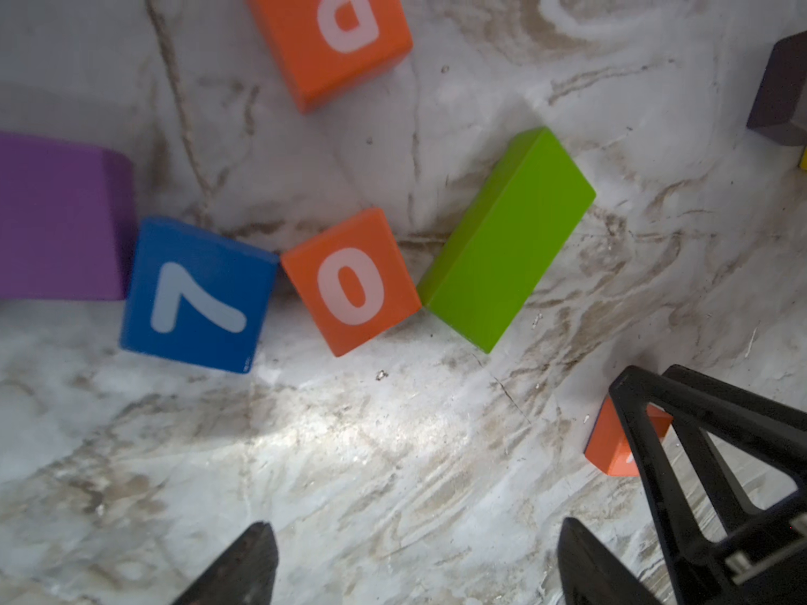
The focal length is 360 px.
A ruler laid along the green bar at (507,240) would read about 6.0 cm.
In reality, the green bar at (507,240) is 3.1 cm wide.
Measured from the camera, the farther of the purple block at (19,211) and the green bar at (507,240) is the green bar.
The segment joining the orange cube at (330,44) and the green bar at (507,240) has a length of 6.5 cm.
